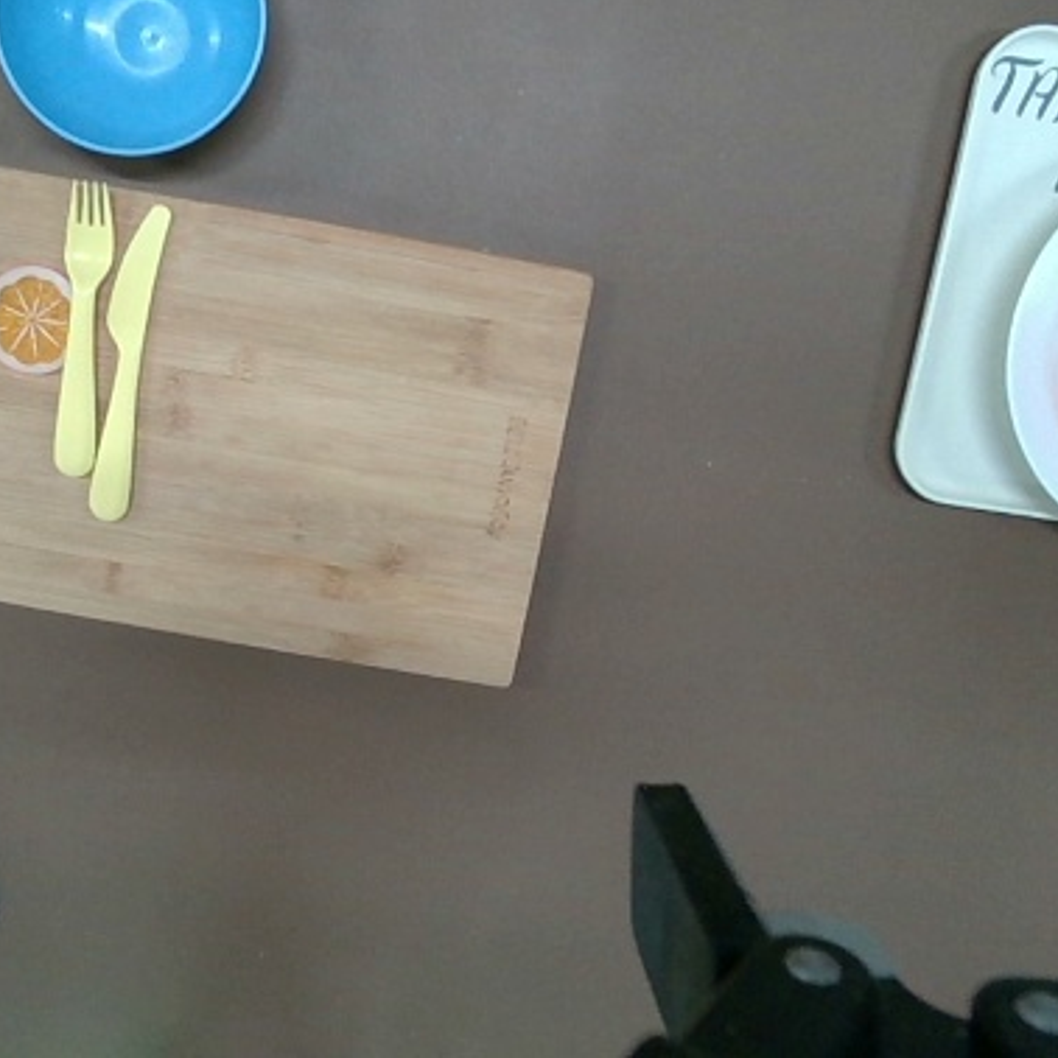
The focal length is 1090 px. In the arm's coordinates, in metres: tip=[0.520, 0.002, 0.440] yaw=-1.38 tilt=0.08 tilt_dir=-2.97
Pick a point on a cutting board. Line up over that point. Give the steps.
Cutting board: at (354, 407)
Where the gripper would land: (366, 382)
Offset right in the picture ≈ -0.007 m
Offset up in the picture ≈ -0.014 m
Picture right, in the arm's axes = (cos(yaw), sin(yaw)) = (cos(-1.38), sin(-1.38)) = (0.190, -0.982)
Picture up, in the arm's axes = (-sin(yaw), cos(yaw)) = (0.982, 0.190)
Move = offset right × picture right + offset up × picture up = -0.007 × (0.190, -0.982) + (-0.014) × (0.982, 0.190) = (-0.015, 0.004) m
New position = tip + move = (0.520, 0.002) + (-0.015, 0.004) = (0.505, 0.006) m
Distance to move = √((-0.015)² + 0.004²) = 0.016 m
Already lined up (within 0.02 m)? 0.016 < 0.02, so yes
